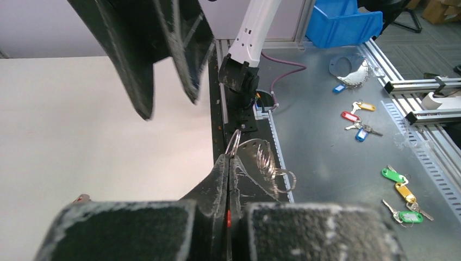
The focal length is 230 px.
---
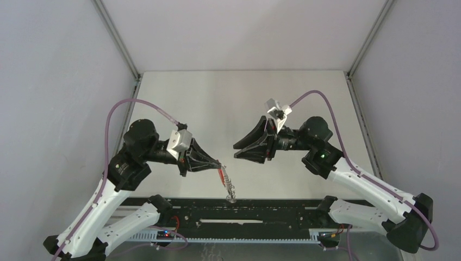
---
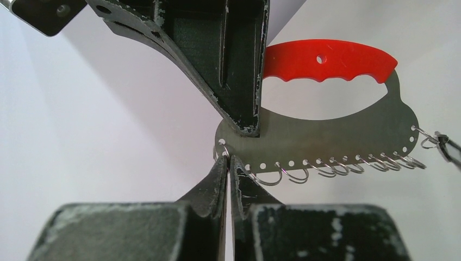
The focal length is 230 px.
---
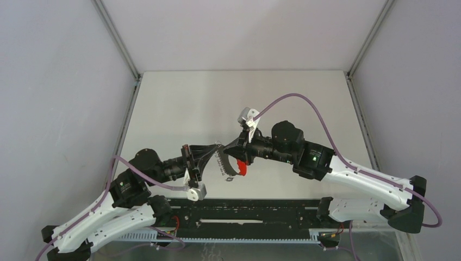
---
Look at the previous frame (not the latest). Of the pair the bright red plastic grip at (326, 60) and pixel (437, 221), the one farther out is pixel (437, 221).
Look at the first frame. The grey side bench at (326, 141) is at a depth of 58.6 centimetres.
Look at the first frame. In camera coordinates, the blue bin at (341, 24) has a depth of 75.1 centimetres.
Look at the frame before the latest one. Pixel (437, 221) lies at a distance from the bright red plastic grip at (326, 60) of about 30.5 centimetres.
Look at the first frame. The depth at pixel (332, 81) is 72.5 centimetres.
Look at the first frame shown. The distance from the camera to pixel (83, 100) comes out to 64.2 centimetres.
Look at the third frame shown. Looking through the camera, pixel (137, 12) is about 12.2 centimetres away.
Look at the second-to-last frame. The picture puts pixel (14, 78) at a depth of 68.4 centimetres.
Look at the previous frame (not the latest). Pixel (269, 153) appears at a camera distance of 15.1 centimetres.
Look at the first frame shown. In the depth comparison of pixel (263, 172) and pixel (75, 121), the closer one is pixel (263, 172).
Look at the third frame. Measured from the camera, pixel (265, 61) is 14.9 centimetres away.
